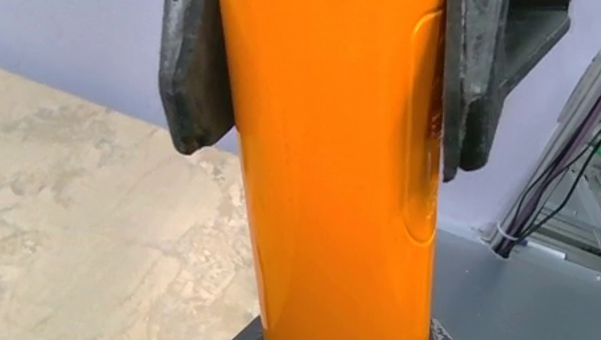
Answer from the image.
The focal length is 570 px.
Does the camera see the spot at column 379, row 120 from a shorter distance than the spot at column 221, row 182?
1: Yes
2: No
1
How far away from the viewer does the spot at column 255, row 72 sit?
1: 16.7 centimetres
2: 8.4 centimetres
2
How far does the spot at column 306, row 243 lie from the point of view of this shot?
1: 9.1 centimetres
2: 2.1 centimetres
3: 4.3 centimetres
4: 1.0 centimetres
1
Measure how far the spot at column 379, row 120 and the spot at column 255, row 72 are from each other. Use cm.
1.9 centimetres
Looking at this photo, what's the depth of the spot at column 505, row 194?
1: 27.0 centimetres
2: 78.4 centimetres
3: 15.9 centimetres
4: 46.0 centimetres
2
What's the distance from my viewpoint to the spot at column 60, row 68?
1: 37.2 centimetres
2: 17.4 centimetres
3: 79.5 centimetres
3
I'd like to know the distance between the spot at column 505, row 194 and the spot at column 306, row 243.
1: 75.2 centimetres
2: 142.4 centimetres
1
